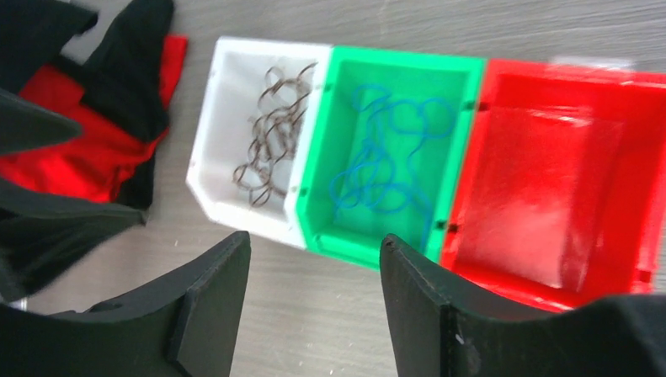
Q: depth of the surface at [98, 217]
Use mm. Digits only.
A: 213
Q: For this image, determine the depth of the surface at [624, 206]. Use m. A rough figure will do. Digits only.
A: 0.26
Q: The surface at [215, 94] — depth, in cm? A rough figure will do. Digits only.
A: 35
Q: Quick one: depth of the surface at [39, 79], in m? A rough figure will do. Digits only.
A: 0.30
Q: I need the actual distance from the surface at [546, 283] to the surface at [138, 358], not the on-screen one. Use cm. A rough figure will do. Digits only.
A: 33
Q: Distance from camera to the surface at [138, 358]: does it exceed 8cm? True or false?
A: false
